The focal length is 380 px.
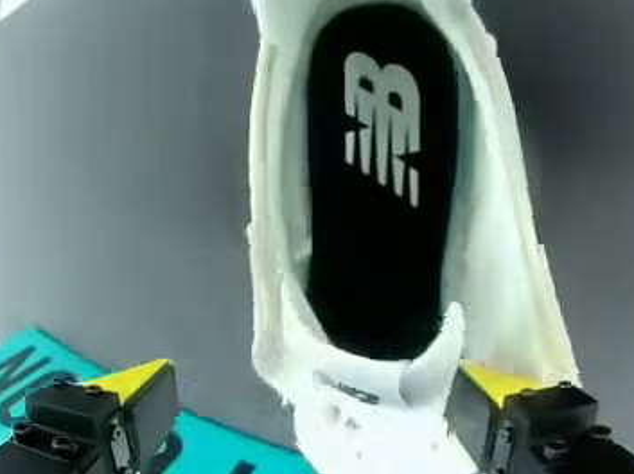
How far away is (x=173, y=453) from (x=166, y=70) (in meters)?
0.278

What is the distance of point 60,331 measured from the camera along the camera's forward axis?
0.346 m

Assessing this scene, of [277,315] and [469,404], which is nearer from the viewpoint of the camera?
[469,404]

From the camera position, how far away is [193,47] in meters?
0.202

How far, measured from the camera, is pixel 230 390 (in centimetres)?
26.7

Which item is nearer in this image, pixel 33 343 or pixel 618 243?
pixel 618 243

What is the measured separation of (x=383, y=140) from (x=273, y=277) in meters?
0.067

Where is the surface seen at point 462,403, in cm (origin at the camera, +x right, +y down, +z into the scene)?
(4.1, 4.7, 9.4)

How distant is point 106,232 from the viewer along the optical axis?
270mm

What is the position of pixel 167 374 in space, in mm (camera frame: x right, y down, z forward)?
(-43, 40, 99)

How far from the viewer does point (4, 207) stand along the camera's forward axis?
33.6 centimetres

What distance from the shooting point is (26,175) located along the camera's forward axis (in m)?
0.301

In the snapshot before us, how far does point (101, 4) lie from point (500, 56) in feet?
0.914

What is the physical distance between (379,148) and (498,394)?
0.326ft

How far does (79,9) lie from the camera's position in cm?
22.6

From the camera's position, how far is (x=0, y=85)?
293 mm

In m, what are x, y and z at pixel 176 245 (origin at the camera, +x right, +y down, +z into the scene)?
(-0.095, 0.006, 0.245)

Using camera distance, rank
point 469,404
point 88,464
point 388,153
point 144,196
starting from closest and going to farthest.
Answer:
point 88,464 → point 469,404 → point 388,153 → point 144,196

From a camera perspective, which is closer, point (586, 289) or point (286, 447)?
point (586, 289)

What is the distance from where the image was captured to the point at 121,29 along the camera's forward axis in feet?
0.711

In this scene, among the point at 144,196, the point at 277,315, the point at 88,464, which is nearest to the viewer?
the point at 88,464

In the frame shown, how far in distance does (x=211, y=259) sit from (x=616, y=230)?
0.784ft

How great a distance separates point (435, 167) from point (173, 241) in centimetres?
18.1
